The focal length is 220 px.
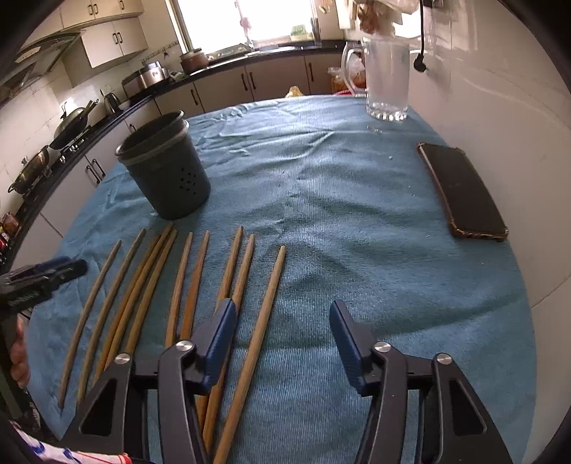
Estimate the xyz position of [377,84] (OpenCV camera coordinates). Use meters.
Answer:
(0.164, -0.277, 0.271)

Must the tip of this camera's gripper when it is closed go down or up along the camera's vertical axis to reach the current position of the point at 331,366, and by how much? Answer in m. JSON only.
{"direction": "down", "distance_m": 0.039}

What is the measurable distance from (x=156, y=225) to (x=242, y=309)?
160 millimetres

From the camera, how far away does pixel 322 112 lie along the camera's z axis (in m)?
0.342

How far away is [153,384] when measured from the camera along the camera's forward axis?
62 mm

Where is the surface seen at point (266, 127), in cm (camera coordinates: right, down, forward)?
(-2.5, -20.2, 33.1)

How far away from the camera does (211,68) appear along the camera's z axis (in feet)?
3.277

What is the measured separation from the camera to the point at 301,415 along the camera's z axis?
104mm

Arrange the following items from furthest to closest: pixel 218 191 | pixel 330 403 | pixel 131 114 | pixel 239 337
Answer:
pixel 131 114, pixel 218 191, pixel 239 337, pixel 330 403

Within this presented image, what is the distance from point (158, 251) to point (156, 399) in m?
0.145

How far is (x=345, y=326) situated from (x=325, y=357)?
48 millimetres

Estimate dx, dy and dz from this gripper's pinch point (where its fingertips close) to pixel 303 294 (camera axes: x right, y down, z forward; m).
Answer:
(0.015, -0.002, 0.026)

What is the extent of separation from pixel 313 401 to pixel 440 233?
0.173 m

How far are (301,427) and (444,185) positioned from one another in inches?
10.15

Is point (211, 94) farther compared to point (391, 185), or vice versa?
point (211, 94)

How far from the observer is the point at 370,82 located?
27.8cm

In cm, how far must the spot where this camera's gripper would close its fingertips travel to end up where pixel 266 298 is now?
2.7

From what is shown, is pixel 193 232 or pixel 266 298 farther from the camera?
pixel 193 232

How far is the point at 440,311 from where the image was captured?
0.124m

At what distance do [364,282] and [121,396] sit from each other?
15.9cm

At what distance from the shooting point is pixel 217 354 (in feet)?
0.263

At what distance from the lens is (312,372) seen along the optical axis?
0.121 metres

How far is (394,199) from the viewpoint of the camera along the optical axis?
0.635ft

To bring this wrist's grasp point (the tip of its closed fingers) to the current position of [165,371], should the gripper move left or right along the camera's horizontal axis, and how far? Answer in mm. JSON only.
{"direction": "left", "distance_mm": 42}

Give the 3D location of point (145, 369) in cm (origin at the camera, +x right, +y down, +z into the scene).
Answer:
(-5.4, 4.8, 6.4)

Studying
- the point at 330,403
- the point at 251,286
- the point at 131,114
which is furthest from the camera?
the point at 131,114

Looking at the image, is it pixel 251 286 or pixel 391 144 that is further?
pixel 391 144
